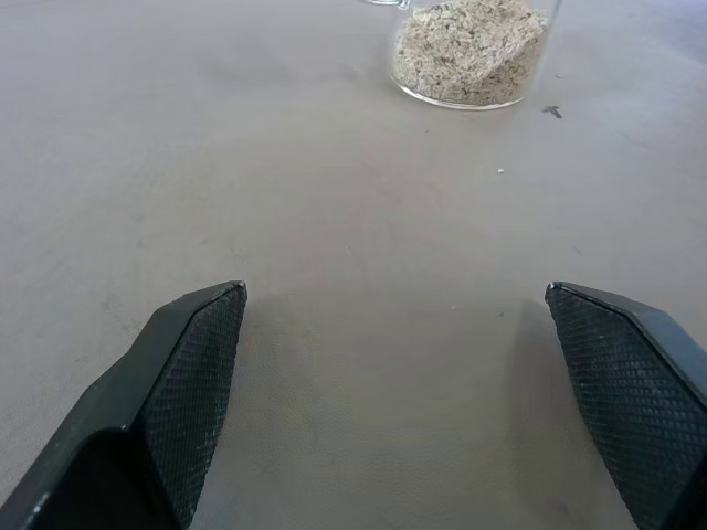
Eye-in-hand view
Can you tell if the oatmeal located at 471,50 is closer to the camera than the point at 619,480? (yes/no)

no

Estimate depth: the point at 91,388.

In this image, the depth of the point at 91,388 is roughly 6.1cm.

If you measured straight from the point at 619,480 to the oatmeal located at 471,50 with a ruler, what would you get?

The segment joining the point at 619,480 and the oatmeal located at 471,50 has a length of 16.1cm.

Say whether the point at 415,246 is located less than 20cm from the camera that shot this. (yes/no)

yes

